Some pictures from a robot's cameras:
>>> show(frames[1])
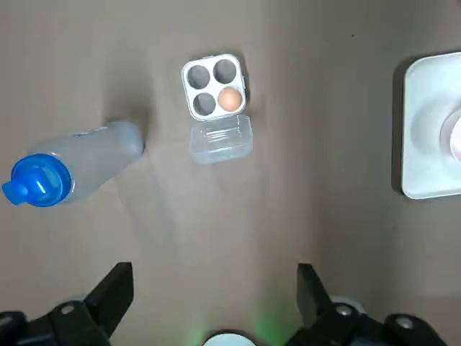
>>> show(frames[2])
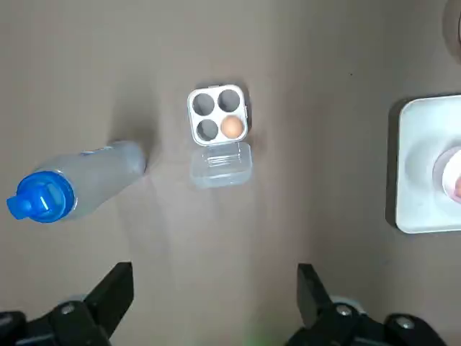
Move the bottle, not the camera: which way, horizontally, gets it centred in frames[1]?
right

